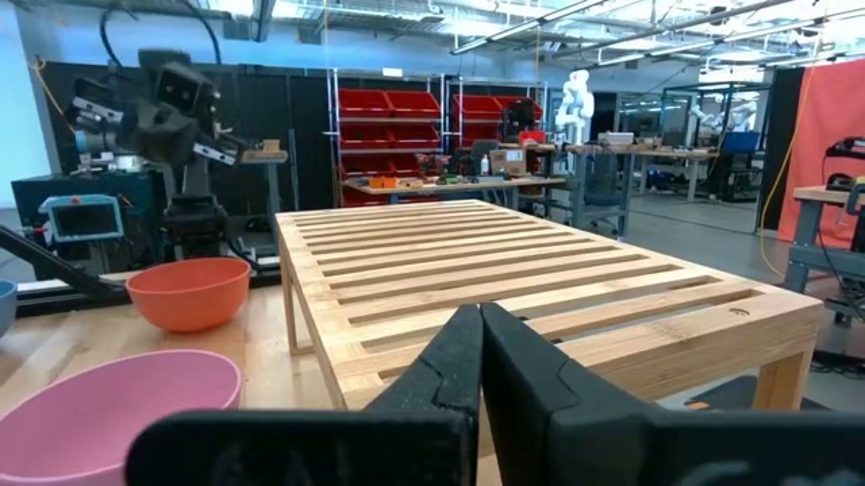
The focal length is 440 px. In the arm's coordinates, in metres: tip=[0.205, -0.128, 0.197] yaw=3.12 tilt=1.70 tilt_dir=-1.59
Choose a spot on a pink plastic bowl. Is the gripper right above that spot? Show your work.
Pink plastic bowl: pixel (70, 431)
Spot straight below the gripper: (474, 464)
Error right in the picture ≈ -0.285 m
Error up in the picture ≈ 0.183 m
Picture right, in the arm's axes = (cos(yaw), sin(yaw)) = (cos(3.12), sin(3.12)) = (-1.000, 0.022)
Picture up, in the arm's axes = (-sin(yaw), cos(yaw)) = (-0.022, -1.000)
Move = error right × picture right + error up × picture up = -0.285 × (-1.000, 0.022) + 0.183 × (-0.022, -1.000) = (0.281, -0.189) m
Goal = tip + move = (0.205, -0.128) + (0.281, -0.189) = (0.486, -0.317) m
Distance to move = √(0.281² + (-0.189)²) = 0.339 m
Lined up (within 0.02 m)? 0.339 ≥ 0.02, so no
